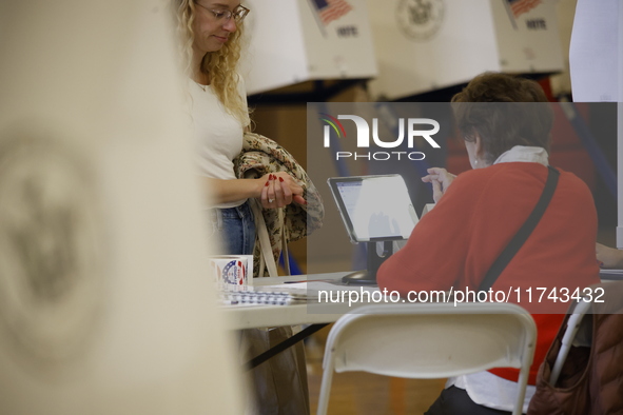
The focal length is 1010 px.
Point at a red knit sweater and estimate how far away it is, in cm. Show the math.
Position in the image: (489, 232)
Edges: (382, 265), (595, 240)
Span in the image = sqrt((595 - 382)^2 + (265 - 240)^2) = 214 px
Physical span: about 55.7 cm
Depth = focal length * physical span / span in the image = 1010 * 55.7 / 214 = 262.9 cm
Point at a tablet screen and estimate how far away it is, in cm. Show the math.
Position in the image: (374, 206)
Edges: (329, 184), (414, 224)
Span in the image = sqrt((414 - 329)^2 + (224 - 184)^2) = 94 px
Physical span: about 26.6 cm
Depth = focal length * physical span / span in the image = 1010 * 26.6 / 94 = 285.8 cm
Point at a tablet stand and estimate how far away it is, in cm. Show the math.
Position in the image: (371, 264)
Edges: (353, 284), (391, 240)
Span in the image = sqrt((391 - 353)^2 + (284 - 240)^2) = 58 px
Physical span: about 16.8 cm
Depth = focal length * physical span / span in the image = 1010 * 16.8 / 58 = 292.6 cm
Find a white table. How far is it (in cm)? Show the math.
Position in the image: (283, 311)
Edges: (227, 318), (356, 288)
Span in the image = sqrt((356 - 227)^2 + (318 - 288)^2) = 132 px
Physical span: about 33.5 cm
Depth = focal length * physical span / span in the image = 1010 * 33.5 / 132 = 256.3 cm
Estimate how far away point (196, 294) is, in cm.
115.0
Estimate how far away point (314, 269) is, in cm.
296.3
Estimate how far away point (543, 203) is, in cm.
265.1
